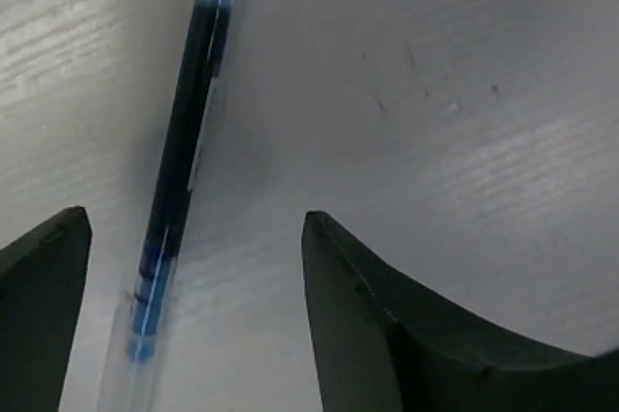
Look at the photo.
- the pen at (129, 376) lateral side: left
